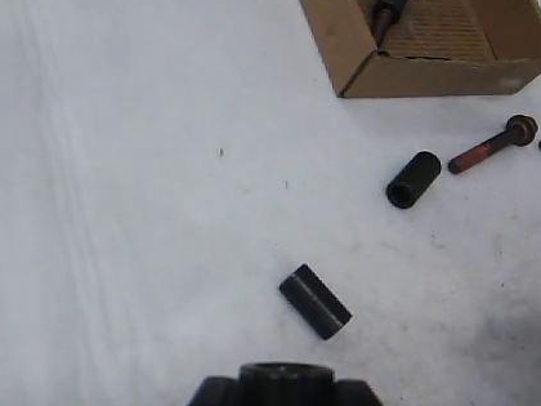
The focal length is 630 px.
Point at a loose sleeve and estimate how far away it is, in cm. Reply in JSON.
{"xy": [317, 302], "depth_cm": 28.9}
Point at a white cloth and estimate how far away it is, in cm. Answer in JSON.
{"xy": [58, 297], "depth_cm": 26.0}
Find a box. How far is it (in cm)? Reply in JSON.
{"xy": [457, 72], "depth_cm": 38.2}
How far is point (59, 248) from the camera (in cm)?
26.8
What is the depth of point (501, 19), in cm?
44.0
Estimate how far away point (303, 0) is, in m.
0.389
